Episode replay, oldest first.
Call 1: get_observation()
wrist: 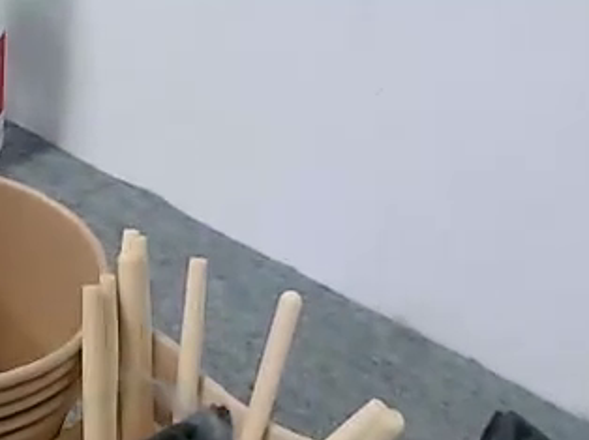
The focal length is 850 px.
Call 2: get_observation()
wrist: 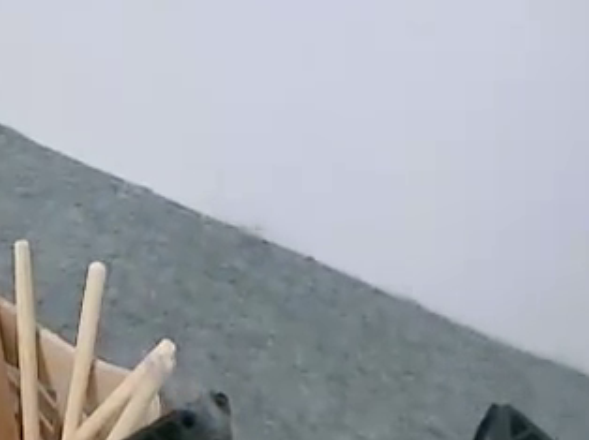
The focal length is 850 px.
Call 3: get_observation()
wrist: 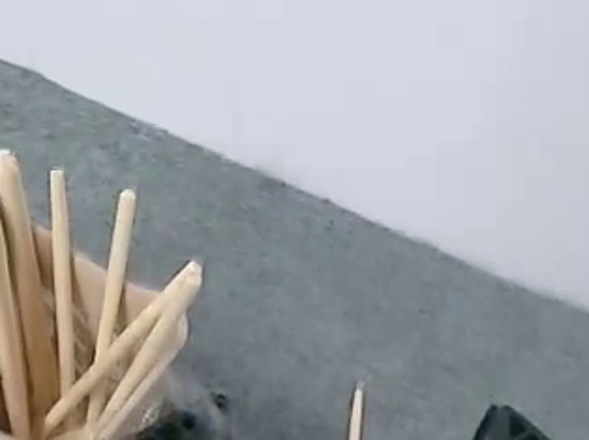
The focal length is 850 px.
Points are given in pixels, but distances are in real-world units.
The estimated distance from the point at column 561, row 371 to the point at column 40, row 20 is 0.41 meters.
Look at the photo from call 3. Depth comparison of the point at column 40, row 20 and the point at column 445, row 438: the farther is the point at column 40, row 20.
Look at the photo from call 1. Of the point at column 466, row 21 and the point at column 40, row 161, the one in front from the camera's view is the point at column 466, row 21.
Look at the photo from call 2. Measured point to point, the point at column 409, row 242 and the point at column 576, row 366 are 0.14 meters apart.
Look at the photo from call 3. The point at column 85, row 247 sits 0.50 meters from the camera.
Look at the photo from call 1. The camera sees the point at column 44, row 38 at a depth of 0.54 meters.
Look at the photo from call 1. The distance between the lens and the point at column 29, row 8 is 0.54 meters.
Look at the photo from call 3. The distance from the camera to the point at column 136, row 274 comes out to 0.49 meters.
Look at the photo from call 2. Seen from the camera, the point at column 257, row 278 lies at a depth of 0.54 meters.
